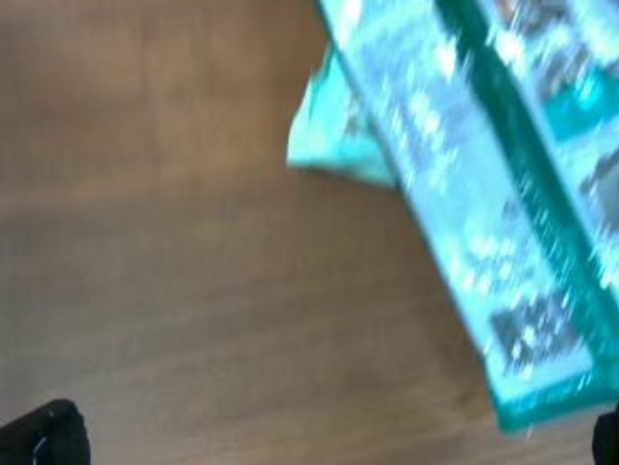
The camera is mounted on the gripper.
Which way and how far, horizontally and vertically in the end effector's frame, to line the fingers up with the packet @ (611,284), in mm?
Move 116 millimetres right and 53 millimetres down.
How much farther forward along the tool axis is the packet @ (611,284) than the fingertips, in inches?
The packet @ (611,284): 5.4 inches.
